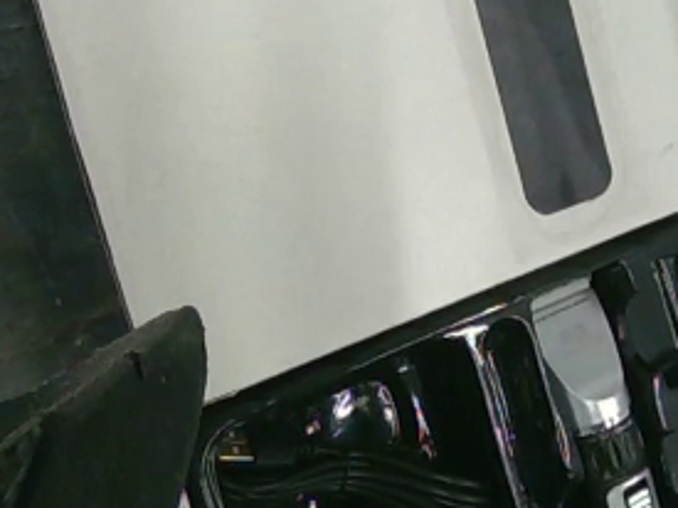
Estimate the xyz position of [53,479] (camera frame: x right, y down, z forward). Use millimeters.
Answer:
(-28, 22, 100)

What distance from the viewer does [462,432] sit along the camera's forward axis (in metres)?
0.349

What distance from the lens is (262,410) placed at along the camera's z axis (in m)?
0.311

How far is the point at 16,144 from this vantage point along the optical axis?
13.04 inches

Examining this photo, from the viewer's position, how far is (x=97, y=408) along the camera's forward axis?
0.363 feet

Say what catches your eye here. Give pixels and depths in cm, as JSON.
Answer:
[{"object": "silver-and-black clipper", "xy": [622, 467], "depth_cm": 37.2}]

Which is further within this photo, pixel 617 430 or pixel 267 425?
pixel 617 430

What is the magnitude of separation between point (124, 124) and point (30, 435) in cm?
19.2

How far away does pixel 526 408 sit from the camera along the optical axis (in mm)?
358

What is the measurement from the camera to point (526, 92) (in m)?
0.347

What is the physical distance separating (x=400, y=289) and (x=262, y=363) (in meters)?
0.053

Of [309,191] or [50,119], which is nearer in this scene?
[309,191]

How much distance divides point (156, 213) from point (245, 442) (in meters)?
0.078

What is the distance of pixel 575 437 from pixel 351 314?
11.3 centimetres

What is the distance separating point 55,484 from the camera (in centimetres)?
10.1

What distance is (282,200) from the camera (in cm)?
30.2

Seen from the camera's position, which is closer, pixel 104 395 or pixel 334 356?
pixel 104 395

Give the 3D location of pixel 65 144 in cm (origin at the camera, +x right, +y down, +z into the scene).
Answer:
(-9.1, -3.7, 33.8)
